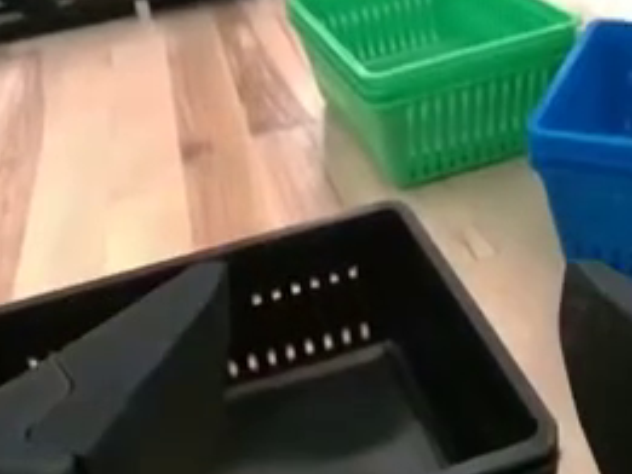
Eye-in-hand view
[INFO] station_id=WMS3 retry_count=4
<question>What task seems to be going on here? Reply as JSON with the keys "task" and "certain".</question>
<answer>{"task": "handling or sorting plastic baskets", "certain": false}</answer>
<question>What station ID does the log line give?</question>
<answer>WMS3</answer>
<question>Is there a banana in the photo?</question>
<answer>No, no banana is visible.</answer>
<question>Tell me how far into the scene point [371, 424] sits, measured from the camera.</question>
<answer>approximately 28.4 centimeters</answer>
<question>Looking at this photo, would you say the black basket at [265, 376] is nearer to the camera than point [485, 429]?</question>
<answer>no</answer>
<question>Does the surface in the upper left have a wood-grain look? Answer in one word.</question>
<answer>Yes</answer>
